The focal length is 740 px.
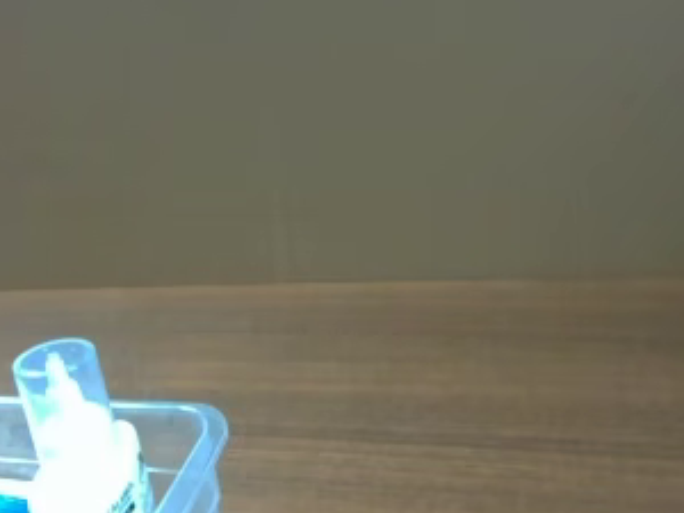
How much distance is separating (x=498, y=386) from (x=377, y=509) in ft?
0.447

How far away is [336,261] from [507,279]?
0.145 metres

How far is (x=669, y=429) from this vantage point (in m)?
0.415

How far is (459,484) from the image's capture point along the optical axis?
392mm

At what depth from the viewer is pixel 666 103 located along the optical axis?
21.35 inches

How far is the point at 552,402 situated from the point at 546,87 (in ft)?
0.770

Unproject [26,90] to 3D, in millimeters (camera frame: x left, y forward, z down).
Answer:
(272, 635, -143)

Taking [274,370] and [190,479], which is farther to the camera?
[274,370]

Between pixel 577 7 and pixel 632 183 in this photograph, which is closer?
pixel 577 7

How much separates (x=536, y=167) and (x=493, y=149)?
0.118ft

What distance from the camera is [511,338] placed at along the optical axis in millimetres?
532

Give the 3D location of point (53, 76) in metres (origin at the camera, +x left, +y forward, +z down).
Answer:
(0.244, 0.625, -0.152)

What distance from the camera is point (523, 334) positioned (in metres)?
0.537

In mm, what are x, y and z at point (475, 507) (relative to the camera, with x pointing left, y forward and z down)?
(-68, 373, 128)

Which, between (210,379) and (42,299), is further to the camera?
(42,299)

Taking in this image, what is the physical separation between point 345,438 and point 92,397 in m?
0.204

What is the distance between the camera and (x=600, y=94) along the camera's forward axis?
548mm

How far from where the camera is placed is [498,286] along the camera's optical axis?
61.6 cm

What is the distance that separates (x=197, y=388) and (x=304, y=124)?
228 millimetres

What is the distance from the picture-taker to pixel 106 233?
0.677m

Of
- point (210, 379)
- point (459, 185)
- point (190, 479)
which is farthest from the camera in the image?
point (459, 185)

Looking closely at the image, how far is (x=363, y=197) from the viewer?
2.019 feet

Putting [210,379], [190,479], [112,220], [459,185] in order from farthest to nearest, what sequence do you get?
[112,220] > [459,185] > [210,379] > [190,479]
